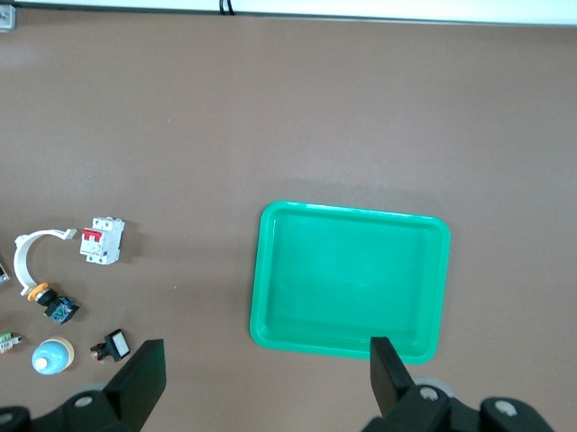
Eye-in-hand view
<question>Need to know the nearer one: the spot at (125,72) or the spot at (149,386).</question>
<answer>The spot at (149,386)</answer>
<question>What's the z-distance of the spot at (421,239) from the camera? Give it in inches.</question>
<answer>24.8 inches</answer>
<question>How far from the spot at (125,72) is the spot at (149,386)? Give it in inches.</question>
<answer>25.7 inches</answer>
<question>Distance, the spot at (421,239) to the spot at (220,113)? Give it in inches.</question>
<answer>17.0 inches</answer>
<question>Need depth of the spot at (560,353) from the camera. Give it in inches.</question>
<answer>24.9 inches</answer>
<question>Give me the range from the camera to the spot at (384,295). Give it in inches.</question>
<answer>25.0 inches</answer>
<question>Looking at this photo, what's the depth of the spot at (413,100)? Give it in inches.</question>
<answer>24.6 inches</answer>
